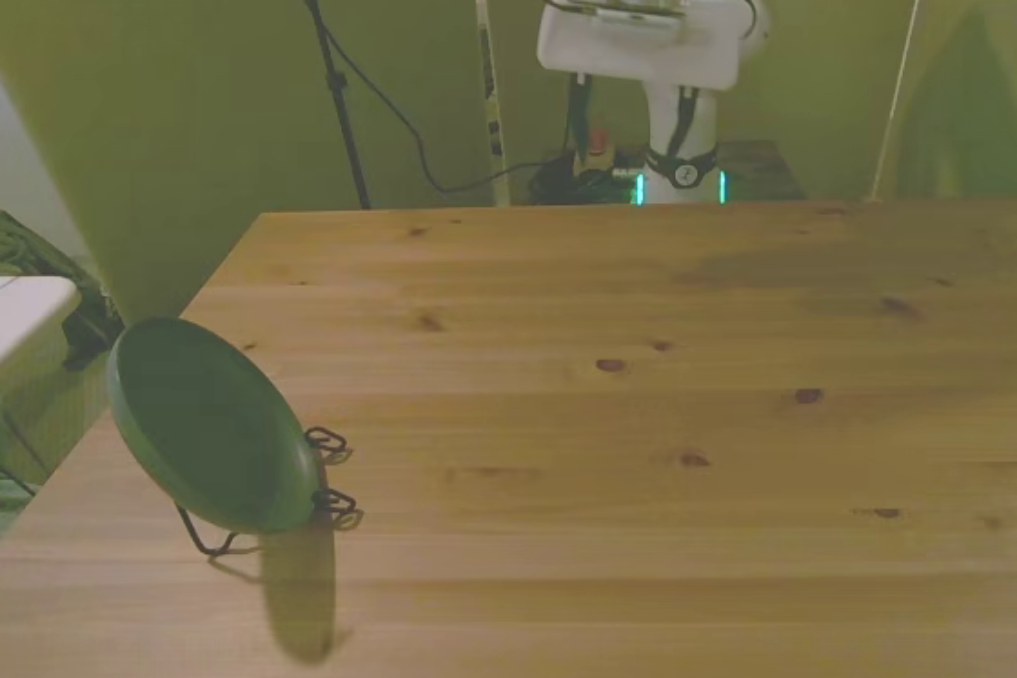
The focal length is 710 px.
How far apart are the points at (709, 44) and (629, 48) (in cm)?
7.7
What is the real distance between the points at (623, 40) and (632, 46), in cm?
1.0
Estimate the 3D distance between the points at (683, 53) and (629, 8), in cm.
6.8
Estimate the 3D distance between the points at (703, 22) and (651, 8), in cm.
5.2
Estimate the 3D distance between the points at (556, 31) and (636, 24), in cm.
7.9
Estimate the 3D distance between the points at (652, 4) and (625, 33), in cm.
3.9
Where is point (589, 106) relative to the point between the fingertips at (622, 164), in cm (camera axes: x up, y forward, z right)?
5.6, -2.8, -3.5
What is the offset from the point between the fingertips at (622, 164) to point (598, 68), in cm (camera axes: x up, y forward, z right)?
8.9, -5.0, -2.7
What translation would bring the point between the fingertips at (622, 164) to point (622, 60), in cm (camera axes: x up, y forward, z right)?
9.5, -5.8, -0.4
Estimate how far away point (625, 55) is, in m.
0.698
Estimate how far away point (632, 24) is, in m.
0.689
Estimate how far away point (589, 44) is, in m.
0.701
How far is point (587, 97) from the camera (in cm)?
72.7
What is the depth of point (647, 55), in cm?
69.5
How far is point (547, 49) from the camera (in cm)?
70.9
